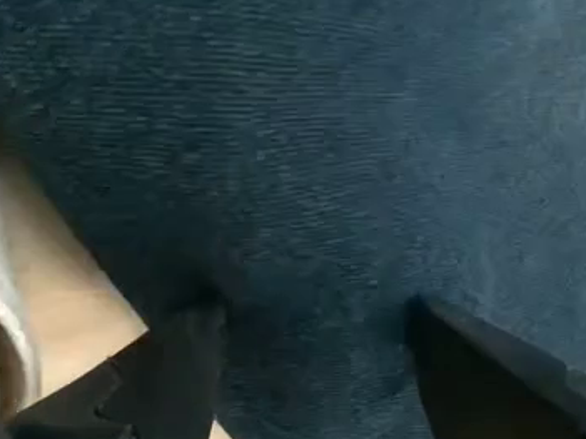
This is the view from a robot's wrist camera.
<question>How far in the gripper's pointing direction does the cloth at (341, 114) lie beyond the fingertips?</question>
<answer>The cloth at (341, 114) is 18mm ahead.</answer>
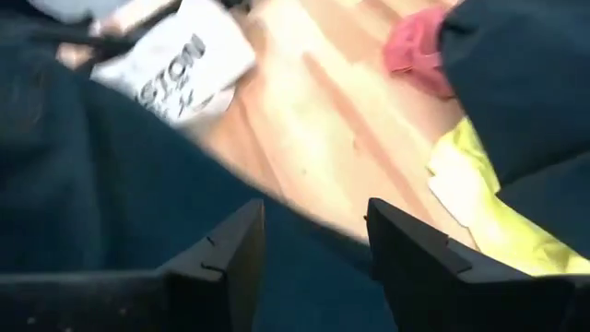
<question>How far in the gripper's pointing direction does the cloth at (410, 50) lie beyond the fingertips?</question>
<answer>The cloth at (410, 50) is 217mm ahead.</answer>
